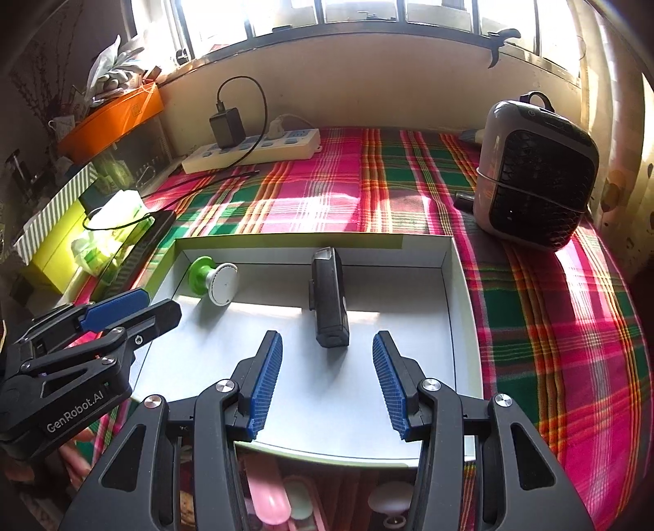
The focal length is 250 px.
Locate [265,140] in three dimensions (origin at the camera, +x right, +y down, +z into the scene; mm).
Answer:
(-96, -216, 360)

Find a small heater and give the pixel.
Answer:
[536,172]

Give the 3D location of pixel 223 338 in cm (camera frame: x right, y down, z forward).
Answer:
(-7.5, 4.8, 17.2)

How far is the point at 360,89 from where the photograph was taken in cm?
35.6

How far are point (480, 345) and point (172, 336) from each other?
23.6 cm

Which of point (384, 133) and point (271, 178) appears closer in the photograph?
point (271, 178)

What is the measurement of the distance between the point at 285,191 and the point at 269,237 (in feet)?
0.384

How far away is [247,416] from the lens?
0.222 ft

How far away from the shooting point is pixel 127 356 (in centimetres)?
8.6

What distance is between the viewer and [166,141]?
1.446ft

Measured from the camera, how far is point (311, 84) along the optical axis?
0.360 metres

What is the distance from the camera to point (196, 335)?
0.573 feet

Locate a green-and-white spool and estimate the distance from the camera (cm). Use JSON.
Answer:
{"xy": [215, 282], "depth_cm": 17.4}

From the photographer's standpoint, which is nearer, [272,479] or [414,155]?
[272,479]

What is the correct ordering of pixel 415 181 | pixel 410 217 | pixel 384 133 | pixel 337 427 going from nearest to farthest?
pixel 337 427 → pixel 410 217 → pixel 415 181 → pixel 384 133

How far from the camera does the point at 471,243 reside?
202 millimetres

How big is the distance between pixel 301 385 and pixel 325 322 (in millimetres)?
44

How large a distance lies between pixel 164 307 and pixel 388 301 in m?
0.147

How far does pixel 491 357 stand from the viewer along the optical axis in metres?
0.136
